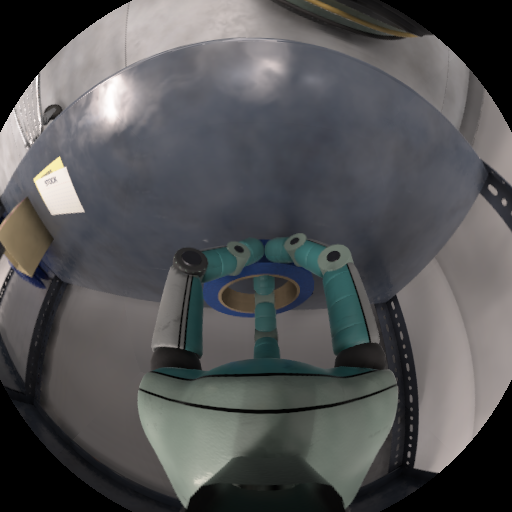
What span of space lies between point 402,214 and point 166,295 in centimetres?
25.3

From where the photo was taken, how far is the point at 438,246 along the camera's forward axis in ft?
0.65

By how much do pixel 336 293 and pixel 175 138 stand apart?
6.18 inches

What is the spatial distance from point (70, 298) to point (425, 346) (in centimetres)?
125.2

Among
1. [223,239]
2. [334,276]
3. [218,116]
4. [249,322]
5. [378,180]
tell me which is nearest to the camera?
[334,276]

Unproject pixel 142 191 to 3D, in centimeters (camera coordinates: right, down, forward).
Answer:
(-12.0, -6.8, 14.5)

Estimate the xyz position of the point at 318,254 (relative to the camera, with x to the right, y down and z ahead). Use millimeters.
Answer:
(33, -1, 86)

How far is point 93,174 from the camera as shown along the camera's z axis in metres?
0.12

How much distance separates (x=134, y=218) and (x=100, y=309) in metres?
0.44

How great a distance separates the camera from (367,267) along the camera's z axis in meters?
0.25

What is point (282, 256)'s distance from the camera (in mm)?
114

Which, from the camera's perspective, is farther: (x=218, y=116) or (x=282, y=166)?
(x=282, y=166)

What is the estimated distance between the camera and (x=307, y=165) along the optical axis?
0.13 meters

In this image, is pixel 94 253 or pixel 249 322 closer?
pixel 94 253

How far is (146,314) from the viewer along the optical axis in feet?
1.23

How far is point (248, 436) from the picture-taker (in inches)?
0.61

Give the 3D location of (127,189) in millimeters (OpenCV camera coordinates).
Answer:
(-140, -72, 140)

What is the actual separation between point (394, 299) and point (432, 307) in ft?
1.01

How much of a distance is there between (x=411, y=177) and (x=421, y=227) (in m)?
0.10

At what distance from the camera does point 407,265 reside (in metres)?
0.24

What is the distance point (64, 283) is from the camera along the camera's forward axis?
14.17 inches

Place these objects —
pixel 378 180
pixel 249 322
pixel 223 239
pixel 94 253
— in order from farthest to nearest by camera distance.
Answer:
pixel 249 322 > pixel 94 253 > pixel 223 239 > pixel 378 180

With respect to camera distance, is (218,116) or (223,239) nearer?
(218,116)
